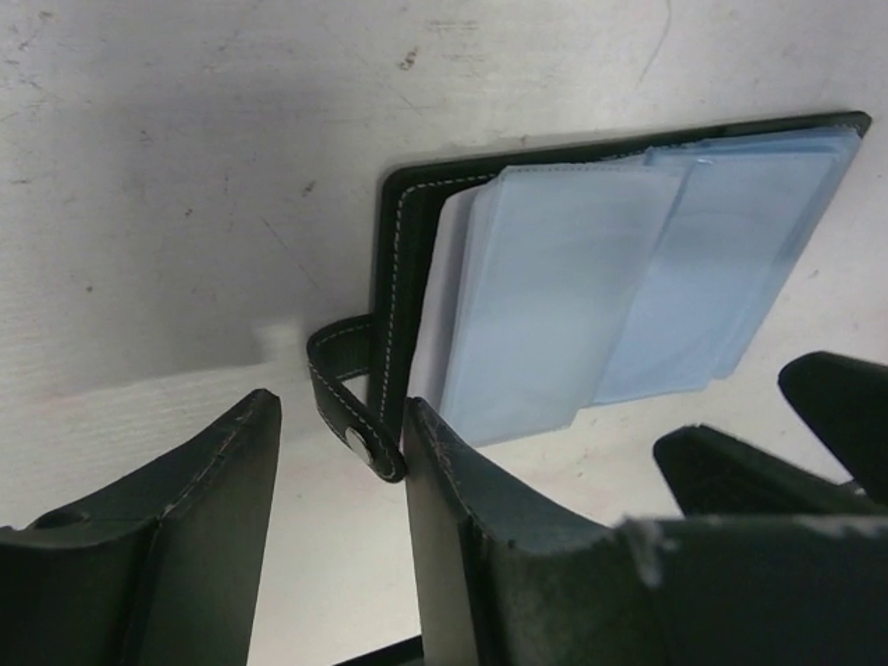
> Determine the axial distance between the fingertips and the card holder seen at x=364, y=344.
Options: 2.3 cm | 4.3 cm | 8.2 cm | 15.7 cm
2.3 cm
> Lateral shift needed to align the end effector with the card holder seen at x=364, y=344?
right by 0.6 cm
